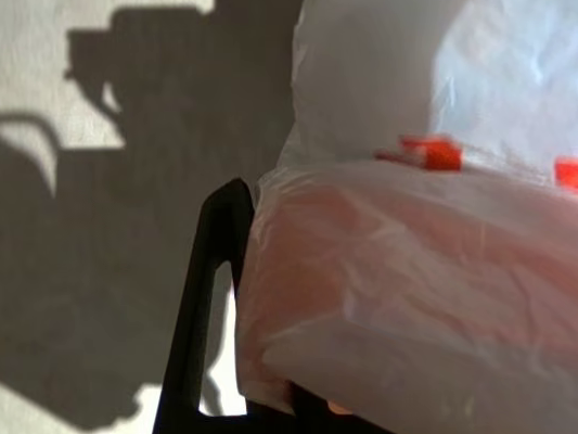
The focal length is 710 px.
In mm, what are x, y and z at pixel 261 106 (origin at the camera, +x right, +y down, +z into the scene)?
(-16, -59, 378)

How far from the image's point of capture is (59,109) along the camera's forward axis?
38.2 centimetres

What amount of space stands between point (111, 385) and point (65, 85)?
16.9 cm

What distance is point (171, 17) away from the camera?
37.7 cm

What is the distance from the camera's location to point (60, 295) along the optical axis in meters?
0.384

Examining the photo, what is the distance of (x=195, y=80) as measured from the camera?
37.9 centimetres

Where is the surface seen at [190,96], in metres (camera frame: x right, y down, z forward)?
(-0.054, -0.065, 0.379)

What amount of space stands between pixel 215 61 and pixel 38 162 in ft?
0.370

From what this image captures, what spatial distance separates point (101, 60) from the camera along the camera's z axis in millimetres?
380

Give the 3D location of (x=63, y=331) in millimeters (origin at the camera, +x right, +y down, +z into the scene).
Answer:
(-127, 64, 384)

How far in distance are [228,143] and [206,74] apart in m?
0.039

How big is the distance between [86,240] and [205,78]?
0.360 feet

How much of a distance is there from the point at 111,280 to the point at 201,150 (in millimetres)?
87

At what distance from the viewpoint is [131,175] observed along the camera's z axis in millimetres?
382

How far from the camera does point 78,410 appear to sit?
387 mm

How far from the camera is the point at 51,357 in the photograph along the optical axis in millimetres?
385

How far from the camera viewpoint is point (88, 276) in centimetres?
38.3
